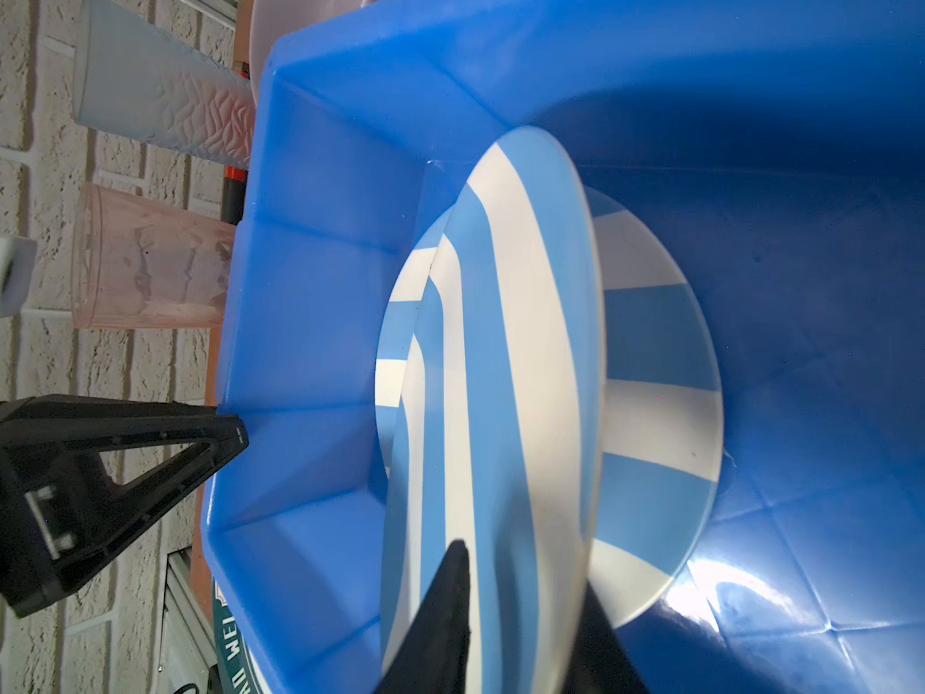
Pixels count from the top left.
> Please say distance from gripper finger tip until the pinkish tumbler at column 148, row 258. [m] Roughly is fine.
about 0.28 metres
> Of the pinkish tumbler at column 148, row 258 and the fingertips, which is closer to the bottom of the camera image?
the fingertips
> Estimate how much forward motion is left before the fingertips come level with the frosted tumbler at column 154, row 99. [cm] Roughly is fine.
about 26 centimetres
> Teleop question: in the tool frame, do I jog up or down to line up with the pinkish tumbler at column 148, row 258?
up
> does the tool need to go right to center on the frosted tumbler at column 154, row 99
no
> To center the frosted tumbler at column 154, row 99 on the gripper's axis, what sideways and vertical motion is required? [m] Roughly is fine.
0.25 metres left, 0.11 metres up
